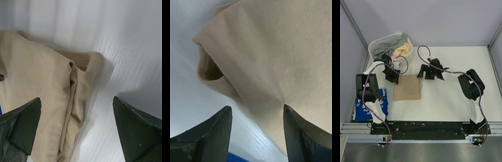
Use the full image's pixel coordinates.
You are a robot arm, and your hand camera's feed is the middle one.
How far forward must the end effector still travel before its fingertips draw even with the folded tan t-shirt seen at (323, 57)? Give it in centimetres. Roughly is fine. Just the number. 4
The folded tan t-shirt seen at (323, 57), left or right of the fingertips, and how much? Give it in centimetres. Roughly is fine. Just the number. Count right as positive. +6
